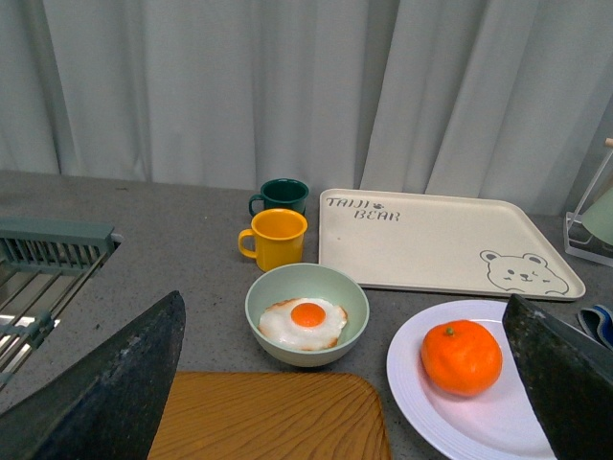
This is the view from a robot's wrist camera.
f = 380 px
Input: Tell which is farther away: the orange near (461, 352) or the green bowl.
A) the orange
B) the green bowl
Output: B
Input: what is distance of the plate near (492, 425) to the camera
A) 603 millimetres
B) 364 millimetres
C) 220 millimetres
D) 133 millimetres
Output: B
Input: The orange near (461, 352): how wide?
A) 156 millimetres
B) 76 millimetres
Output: B
